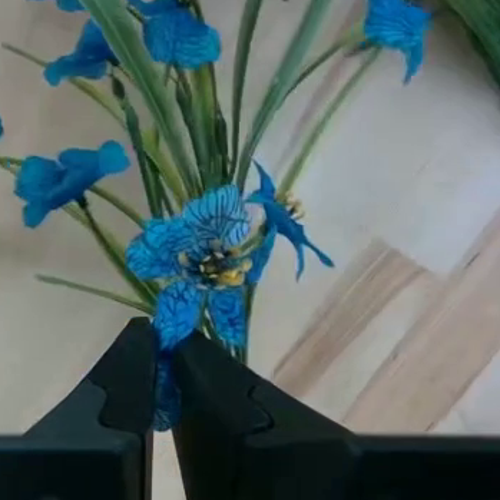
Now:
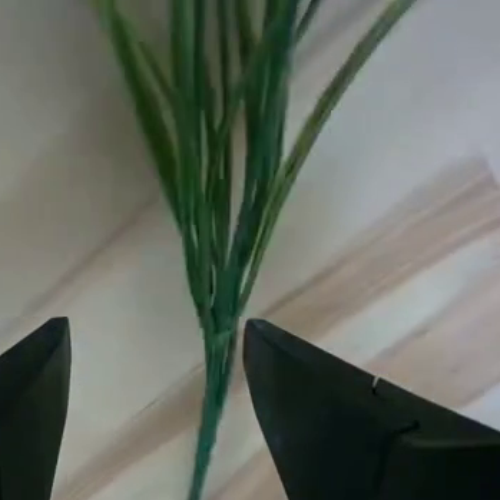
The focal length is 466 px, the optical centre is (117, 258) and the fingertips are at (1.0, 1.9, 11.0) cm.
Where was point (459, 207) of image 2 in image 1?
[379, 272]
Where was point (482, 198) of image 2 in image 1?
[393, 263]
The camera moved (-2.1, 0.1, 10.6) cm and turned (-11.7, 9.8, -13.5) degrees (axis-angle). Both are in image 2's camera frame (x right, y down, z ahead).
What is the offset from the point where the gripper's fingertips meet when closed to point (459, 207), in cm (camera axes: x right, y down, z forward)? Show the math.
Match in image 1: (379, 272)
Lens distortion: small
Without the rotation = (379, 272) rotated by (11.7, -9.8, 13.5) degrees = (285, 227)
Parallax in x = 285 - 459 = -174 px
Pixels from centre = 285 - 117 = 168 px
Depth = (focal length × move right - pixels from centre × move ahead) / parallax = (466 × (-2.1) - 168 × 10.6) / (-174) = (-978.6 - 1780.8) / (-174) = -2759.4 / (-174) = 15.9 cm
Right of the camera = (x - centre x) × depth / focal length = (459 - 117) × 15.9 / 466 = 11.7 cm
Down from the camera = (y - centre y) × depth / focal length = (207 - 258) × 15.9 / 466 = -1.7 cm
From the fingertips = (right, down, depth) - fingertips = (11.7, -1.7, 15.9) - (1.0, 1.9, 11.0) = (10.7, -3.6, 4.9) cm
Between the fingers? no
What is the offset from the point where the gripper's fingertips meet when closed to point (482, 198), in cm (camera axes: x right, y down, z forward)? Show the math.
Match in image 1: (393, 263)
Lens distortion: small
Without the rotation = (393, 263) rotated by (11.7, -9.8, 13.5) degrees = (299, 222)
Parallax in x = 299 - 482 = -183 px
Pixels from centre = 299 - 117 = 182 px
Depth = (focal length × move right - pixels from centre × move ahead) / parallax = (466 × (-2.1) - 182 × 10.6) / (-183) = (-978.6 - 1929.2) / (-183) = -2907.8 / (-183) = 15.9 cm
Right of the camera ≈ 12.6 cm
Down from the camera ≈ -2.1 cm
From the fingertips = (right, down, depth) - fingertips = (12.6, -2.1, 15.9) - (1.0, 1.9, 11.0) = (11.6, -4.0, 4.9) cm
Between the fingers? no
